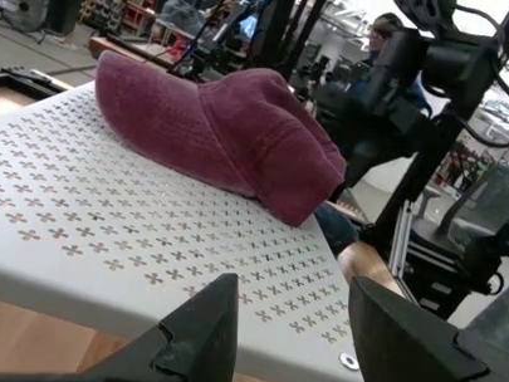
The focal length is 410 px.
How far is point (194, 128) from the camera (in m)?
0.287
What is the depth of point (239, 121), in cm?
28.9
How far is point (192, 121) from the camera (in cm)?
28.8
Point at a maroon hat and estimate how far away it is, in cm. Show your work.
Pixel: (226, 130)
Endpoints: (99, 62), (342, 176)
Span in pixels = √((342 - 99)² + (176 - 62)²) = 268 px
True span ≈ 18.8 cm
Depth = focal length × true span / span in pixels = 410 × 18.8 / 268 = 28.8 cm
